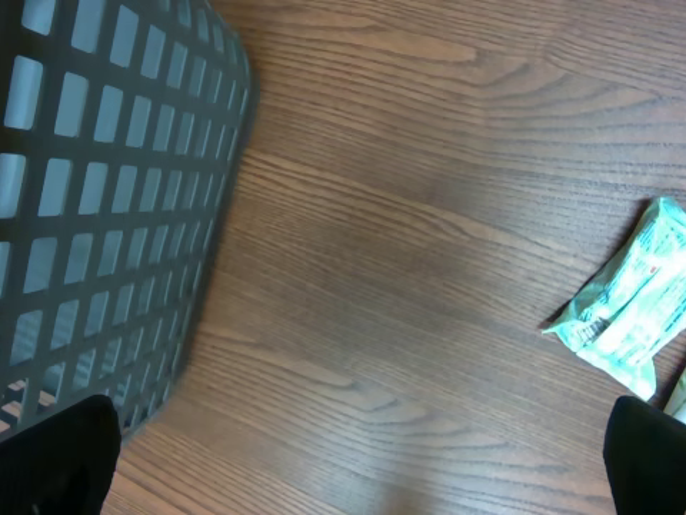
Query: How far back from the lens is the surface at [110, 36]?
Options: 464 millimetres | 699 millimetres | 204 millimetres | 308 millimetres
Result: 204 millimetres
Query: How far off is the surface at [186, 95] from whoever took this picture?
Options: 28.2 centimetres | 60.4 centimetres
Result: 28.2 centimetres
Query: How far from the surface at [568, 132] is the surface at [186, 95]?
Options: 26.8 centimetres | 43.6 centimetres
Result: 26.8 centimetres
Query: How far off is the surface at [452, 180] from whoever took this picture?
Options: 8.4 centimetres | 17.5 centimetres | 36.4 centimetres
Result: 36.4 centimetres
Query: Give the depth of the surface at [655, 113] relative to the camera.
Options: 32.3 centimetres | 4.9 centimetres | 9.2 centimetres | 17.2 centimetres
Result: 32.3 centimetres
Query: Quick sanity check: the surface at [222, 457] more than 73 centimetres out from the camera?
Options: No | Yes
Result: No
